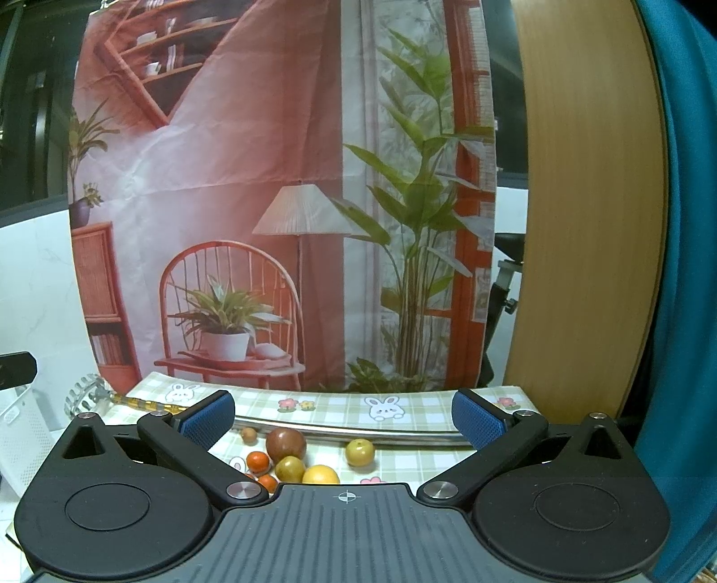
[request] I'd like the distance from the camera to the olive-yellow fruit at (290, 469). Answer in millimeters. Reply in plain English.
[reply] Roughly 449 millimeters.
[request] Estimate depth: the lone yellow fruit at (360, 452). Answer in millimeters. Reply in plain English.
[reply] About 488 millimeters from the camera.
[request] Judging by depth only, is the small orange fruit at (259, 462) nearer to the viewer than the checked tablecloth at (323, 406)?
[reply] yes
